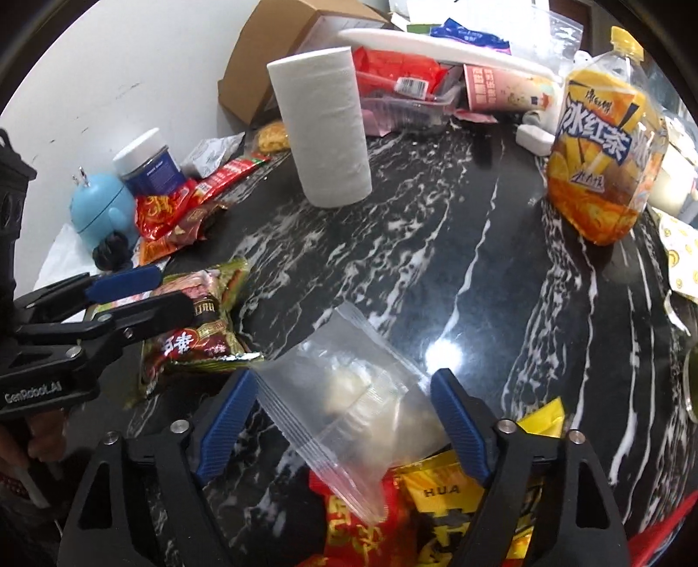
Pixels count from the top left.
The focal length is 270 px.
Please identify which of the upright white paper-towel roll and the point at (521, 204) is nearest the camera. upright white paper-towel roll
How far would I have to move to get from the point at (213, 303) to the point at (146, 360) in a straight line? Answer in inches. 2.0
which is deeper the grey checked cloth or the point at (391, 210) No grey checked cloth in this image.
